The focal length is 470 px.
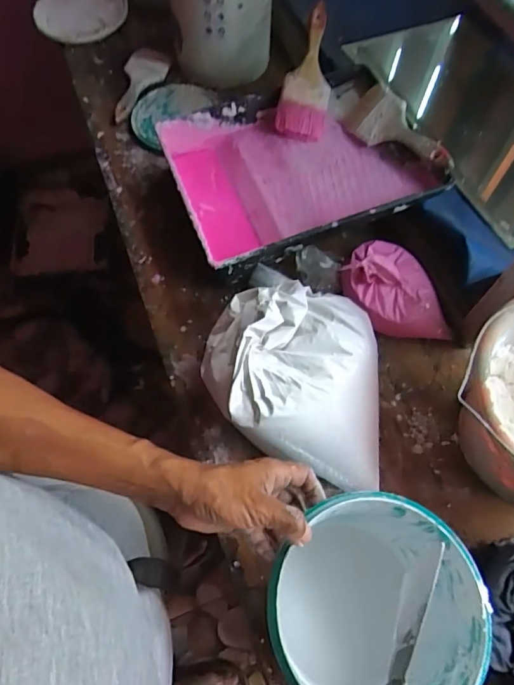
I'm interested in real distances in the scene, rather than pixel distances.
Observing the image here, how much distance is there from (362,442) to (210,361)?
0.653 feet

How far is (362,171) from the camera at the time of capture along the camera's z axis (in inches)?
27.83

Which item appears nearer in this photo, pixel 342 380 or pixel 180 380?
pixel 342 380

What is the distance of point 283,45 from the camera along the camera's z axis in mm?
921

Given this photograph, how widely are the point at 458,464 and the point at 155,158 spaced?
0.66 metres

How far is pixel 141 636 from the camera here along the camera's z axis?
1.027ft

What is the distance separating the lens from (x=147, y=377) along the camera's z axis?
1.44 m

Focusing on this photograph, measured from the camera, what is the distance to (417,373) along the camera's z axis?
630mm

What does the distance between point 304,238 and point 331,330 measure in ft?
0.48

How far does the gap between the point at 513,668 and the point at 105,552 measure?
0.41m

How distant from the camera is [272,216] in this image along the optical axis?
697 millimetres

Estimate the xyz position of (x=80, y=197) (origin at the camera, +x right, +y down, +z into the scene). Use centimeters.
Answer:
(-64.0, -52.7, 171.6)

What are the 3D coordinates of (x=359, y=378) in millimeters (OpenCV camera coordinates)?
(116, 41, 536)

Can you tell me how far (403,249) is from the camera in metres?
0.68

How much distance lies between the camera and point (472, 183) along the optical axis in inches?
49.60

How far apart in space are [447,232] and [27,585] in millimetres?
606

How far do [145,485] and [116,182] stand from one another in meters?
0.57

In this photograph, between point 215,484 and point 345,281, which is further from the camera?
point 345,281

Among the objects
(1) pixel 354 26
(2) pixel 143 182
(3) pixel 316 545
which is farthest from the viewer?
(1) pixel 354 26

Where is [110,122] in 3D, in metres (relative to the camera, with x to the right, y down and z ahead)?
(-0.264, -0.396, 0.849)

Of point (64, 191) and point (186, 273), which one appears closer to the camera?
point (186, 273)

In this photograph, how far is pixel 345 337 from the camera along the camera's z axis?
55.8 cm

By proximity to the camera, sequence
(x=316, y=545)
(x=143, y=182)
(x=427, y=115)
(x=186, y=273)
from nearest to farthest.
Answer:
(x=316, y=545), (x=186, y=273), (x=143, y=182), (x=427, y=115)
